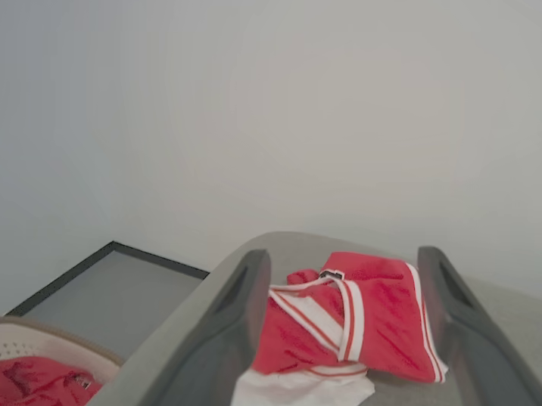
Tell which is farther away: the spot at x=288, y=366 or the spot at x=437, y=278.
spot at x=288, y=366

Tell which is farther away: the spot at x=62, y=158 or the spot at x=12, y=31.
spot at x=62, y=158

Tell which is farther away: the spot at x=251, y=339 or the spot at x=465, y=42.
spot at x=465, y=42

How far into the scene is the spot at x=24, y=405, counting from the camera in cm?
54.8

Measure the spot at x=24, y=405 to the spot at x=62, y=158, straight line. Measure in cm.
54.4

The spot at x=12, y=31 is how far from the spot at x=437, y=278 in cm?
90.0

